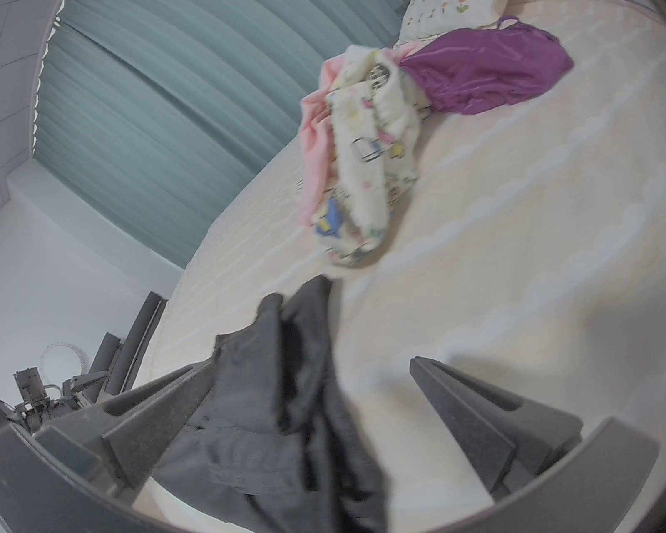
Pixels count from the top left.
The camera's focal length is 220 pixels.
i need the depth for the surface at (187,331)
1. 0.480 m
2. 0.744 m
1. 0.480 m
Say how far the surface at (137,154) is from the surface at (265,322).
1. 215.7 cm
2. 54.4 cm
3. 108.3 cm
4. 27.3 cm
1. 215.7 cm
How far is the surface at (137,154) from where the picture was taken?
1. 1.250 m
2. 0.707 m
1. 1.250 m
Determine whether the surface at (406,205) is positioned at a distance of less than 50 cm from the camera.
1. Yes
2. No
1. Yes
